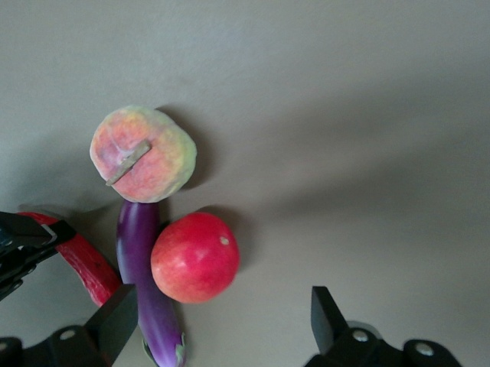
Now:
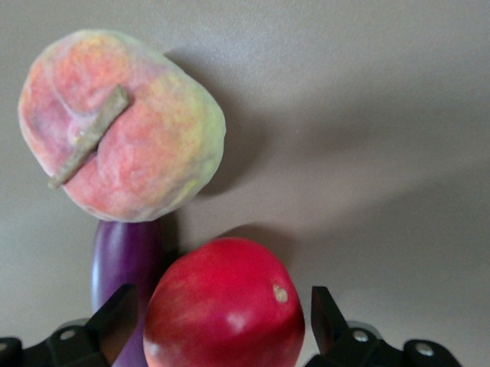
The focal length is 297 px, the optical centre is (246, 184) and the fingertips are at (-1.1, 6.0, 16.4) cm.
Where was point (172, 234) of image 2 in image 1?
[165, 211]
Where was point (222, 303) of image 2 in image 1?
[194, 244]
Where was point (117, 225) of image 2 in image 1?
[134, 205]
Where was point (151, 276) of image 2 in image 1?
[154, 233]
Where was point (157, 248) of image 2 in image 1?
[156, 219]
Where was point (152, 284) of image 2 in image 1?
[155, 237]
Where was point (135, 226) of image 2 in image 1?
[144, 206]
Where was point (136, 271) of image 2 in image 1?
[145, 231]
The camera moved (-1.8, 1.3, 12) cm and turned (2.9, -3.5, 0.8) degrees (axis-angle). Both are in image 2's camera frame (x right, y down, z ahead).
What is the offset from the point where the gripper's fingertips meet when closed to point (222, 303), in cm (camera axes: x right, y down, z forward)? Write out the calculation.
Match in image 1: (194, 244)
Lens distortion: small
With the camera's turn undone = (194, 244) rotated by (-2.9, 3.5, -0.8) degrees = (213, 260)
Disparity in y = 260 − 303 = -43 px
Pixels from centre = 260 − 184 = 76 px
Depth = (focal length × move down − pixels from centre × move ahead) / disparity = (297 × 1.3 − 76 × 12) / (-43) = (386.1 − 912) / (-43) = -525.9 / (-43) = 12.2 cm
Right of the camera = (x − centre x) × depth / focal length = (222 − 246) × 12.2 / 297 = -1.0 cm
Down from the camera = (y − centre y) × depth / focal length = (303 − 184) × 12.2 / 297 = 4.9 cm
From the fingertips = (right, down, depth) − fingertips = (-1.0, 4.9, 12.2) − (-1.1, 6.0, 16.4) = (0.1, -1.1, -4.2) cm
Would closing now pinch that exact spot? maybe
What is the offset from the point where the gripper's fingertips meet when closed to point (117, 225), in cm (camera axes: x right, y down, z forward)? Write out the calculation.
Match in image 1: (134, 205)
Lens distortion: small
With the camera's turn undone = (134, 205) rotated by (-2.9, 3.5, -0.8) degrees = (154, 221)
Disparity in x = 154 − 117 = 37 px
Pixels from centre = 154 − 246 = -92 px
Depth = (focal length × move right − pixels from centre × move ahead) / disparity = (297 × (-1.8) − (-92) × 12) / 37 = (-534.6 − (-1104)) / 37 = 569.4 / 37 = 15.4 cm
Right of the camera = (x − centre x) × depth / focal length = (117 − 246) × 15.4 / 297 = -6.7 cm
Down from the camera = (y − centre y) × depth / focal length = (225 − 184) × 15.4 / 297 = 2.1 cm
From the fingertips = (right, down, depth) − fingertips = (-6.7, 2.1, 15.4) − (-1.1, 6.0, 16.4) = (-5.6, -3.9, -1.0) cm
Would closing now pinch that exact spot? no
